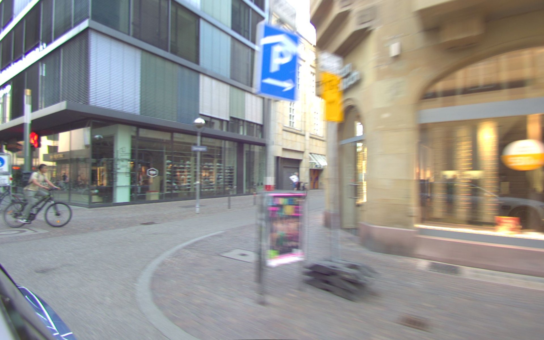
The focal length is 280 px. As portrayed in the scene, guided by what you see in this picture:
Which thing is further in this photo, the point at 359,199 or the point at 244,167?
the point at 244,167

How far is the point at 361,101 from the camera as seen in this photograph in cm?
600

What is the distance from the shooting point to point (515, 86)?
6.03 metres

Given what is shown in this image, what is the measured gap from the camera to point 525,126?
11.4 meters

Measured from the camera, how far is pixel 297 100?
364 cm

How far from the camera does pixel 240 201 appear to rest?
16.6 m

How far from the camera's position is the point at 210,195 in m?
20.2

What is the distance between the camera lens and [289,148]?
25975mm

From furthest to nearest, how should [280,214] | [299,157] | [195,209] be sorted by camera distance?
[299,157], [195,209], [280,214]

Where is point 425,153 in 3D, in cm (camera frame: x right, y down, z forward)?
(299, -28, 534)

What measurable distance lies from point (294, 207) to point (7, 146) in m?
20.4

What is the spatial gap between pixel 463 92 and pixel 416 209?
3936 millimetres

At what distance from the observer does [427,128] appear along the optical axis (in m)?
5.30

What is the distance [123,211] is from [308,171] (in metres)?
19.9

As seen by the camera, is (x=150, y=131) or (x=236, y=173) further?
(x=236, y=173)

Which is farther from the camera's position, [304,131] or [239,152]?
[304,131]

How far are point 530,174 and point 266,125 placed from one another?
679 inches

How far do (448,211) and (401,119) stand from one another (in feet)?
6.12

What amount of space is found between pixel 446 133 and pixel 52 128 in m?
17.3

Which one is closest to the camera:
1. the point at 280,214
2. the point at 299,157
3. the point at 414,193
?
the point at 414,193

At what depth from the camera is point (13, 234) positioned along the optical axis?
22.8ft

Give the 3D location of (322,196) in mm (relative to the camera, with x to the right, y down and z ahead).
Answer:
(4420, 2181, 23063)

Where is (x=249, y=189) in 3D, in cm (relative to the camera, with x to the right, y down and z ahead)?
(-152, 164, 2379)
